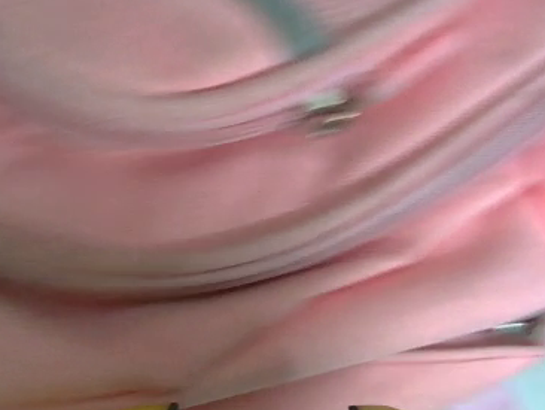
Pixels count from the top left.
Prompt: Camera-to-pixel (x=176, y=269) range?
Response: 11.7 centimeters.

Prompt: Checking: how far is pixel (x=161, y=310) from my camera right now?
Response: 11.8 centimeters.

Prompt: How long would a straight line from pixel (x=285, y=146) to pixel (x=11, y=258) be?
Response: 6.0 centimeters.

